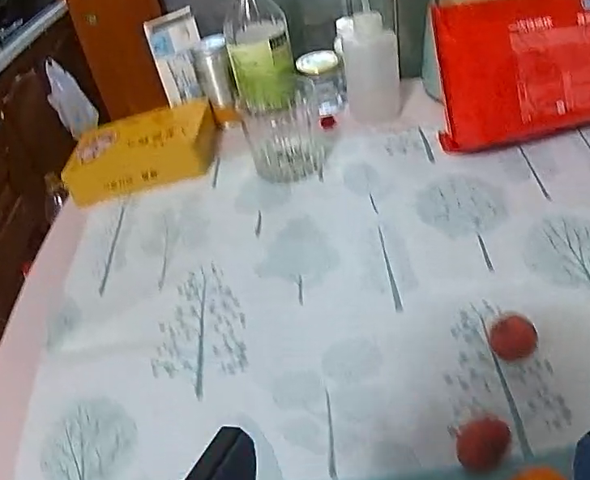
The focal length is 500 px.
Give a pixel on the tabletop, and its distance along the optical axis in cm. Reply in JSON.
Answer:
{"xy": [331, 259], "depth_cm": 43.1}

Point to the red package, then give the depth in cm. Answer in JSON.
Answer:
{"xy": [541, 72], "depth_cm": 44.4}

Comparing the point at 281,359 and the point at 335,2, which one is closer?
the point at 281,359

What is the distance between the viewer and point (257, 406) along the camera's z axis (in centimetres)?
34.5

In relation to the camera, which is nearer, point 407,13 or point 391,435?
point 391,435

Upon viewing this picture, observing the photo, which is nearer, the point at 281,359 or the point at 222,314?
the point at 281,359

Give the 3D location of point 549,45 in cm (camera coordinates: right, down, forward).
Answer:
(24.6, -20.9, 43.4)

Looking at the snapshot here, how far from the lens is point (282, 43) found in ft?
1.785

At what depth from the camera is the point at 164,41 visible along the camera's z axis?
597 mm

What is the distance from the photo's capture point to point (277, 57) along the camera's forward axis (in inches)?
21.47

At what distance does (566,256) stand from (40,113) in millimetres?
1709

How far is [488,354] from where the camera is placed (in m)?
0.332

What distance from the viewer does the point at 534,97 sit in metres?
0.454

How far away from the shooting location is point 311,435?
319 millimetres

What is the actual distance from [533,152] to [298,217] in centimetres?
25.8

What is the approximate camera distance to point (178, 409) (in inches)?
14.01

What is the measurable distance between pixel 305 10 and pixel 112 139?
0.273m

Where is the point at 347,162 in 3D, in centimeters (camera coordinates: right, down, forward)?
(5.4, -8.2, 52.5)

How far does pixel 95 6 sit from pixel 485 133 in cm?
53.0
